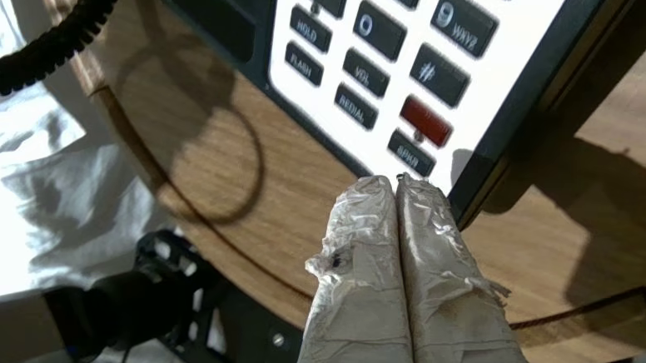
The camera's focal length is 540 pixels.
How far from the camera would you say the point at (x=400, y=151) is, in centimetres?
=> 14.9 centimetres
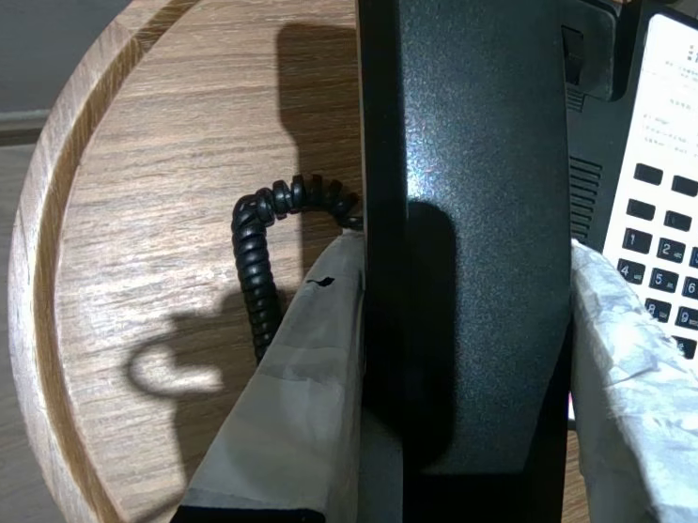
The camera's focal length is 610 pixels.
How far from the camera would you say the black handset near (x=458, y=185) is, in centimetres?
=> 11.4 centimetres
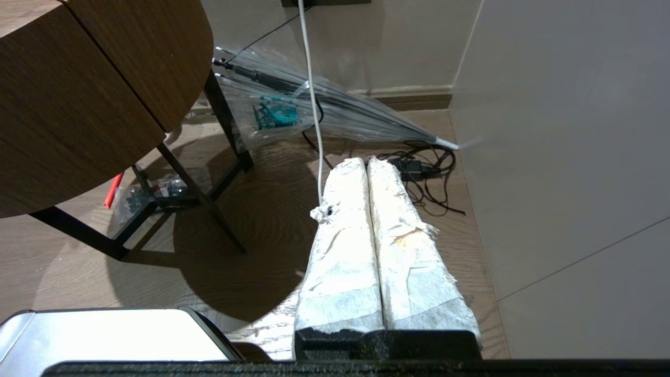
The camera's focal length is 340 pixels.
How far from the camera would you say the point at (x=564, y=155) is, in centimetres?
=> 40.5 centimetres
